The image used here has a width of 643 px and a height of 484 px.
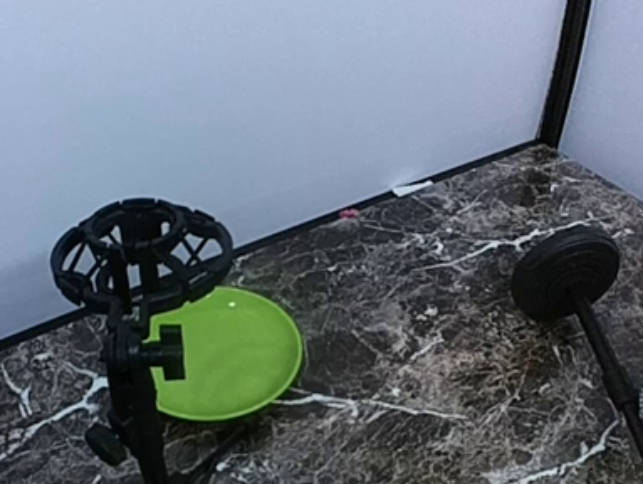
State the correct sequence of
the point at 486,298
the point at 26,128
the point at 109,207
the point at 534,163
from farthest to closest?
the point at 534,163
the point at 486,298
the point at 26,128
the point at 109,207

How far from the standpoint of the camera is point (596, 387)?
476 millimetres

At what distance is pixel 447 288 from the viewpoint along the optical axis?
1.886 feet

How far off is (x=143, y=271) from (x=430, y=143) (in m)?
0.56

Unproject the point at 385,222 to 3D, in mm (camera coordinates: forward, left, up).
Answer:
(661, -73, 22)

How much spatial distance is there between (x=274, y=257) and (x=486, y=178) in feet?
1.11

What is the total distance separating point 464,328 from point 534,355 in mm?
72

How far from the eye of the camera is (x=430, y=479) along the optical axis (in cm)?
39.5

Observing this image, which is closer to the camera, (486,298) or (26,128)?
(26,128)

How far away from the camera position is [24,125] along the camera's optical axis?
417 mm

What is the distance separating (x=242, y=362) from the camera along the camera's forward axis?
46.8 centimetres

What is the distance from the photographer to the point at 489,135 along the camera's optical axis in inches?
33.03

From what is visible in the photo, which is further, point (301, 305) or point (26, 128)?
point (301, 305)

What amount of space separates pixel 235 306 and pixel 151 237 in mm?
221

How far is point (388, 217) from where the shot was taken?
67.0 centimetres

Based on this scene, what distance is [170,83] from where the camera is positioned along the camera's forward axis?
48.6 cm

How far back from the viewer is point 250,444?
411 millimetres

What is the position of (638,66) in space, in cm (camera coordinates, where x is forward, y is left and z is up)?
(77.7, -49.4, 27.3)

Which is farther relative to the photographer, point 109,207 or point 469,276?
point 469,276

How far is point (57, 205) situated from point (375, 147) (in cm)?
38.1

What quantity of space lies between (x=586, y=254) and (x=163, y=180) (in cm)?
39.5

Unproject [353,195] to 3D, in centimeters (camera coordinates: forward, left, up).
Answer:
(71.4, -4.0, 5.7)

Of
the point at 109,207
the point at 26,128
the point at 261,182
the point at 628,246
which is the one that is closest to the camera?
the point at 109,207
